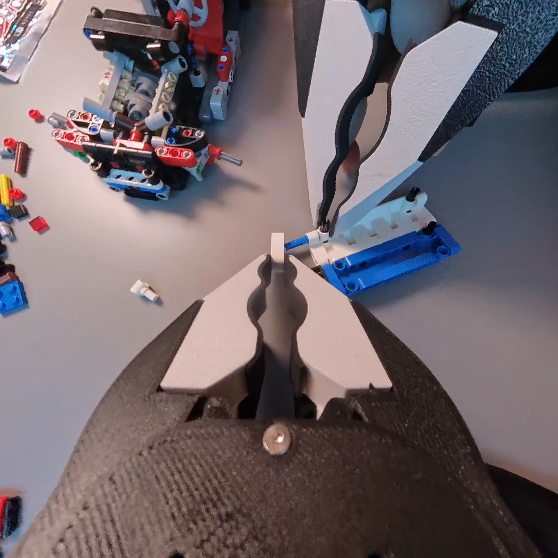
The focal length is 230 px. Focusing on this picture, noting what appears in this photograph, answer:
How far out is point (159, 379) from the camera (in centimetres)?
6.6

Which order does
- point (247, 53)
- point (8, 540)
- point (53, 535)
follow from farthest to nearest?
point (247, 53)
point (8, 540)
point (53, 535)

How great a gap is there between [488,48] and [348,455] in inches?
5.12

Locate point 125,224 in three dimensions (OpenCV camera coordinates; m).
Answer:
(-0.106, -0.038, 0.162)

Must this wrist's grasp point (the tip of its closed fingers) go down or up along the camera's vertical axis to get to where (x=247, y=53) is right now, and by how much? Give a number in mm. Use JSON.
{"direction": "up", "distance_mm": 175}

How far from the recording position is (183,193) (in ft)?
0.553

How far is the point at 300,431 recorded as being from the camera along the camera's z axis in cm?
5.2

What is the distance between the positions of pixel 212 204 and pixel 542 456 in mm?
261

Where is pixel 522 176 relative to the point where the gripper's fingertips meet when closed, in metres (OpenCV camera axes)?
(0.187, -0.064, 0.026)

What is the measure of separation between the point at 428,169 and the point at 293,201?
0.107 metres

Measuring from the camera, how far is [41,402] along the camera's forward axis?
137 mm

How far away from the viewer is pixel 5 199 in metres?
0.159

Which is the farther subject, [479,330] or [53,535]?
[479,330]

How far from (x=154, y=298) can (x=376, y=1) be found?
0.179m

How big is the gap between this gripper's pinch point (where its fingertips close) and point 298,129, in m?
0.107

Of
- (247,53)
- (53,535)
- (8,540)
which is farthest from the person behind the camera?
(247,53)

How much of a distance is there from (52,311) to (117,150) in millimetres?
108

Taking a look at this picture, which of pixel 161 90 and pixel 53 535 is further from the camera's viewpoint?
pixel 161 90

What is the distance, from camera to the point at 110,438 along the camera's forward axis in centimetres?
5.3

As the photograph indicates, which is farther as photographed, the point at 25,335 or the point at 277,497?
the point at 25,335

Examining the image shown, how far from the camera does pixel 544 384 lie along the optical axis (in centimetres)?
14.8

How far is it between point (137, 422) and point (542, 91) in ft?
1.142

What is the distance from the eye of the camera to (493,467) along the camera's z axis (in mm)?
134

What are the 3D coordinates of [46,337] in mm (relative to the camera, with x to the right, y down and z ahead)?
(-144, 36, 145)

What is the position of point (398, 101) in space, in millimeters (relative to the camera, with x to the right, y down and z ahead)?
(49, -73, 97)

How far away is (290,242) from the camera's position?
0.510 feet

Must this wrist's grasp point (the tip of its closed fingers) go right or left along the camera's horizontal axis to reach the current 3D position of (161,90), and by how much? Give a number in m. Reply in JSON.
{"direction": "left", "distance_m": 0.071}
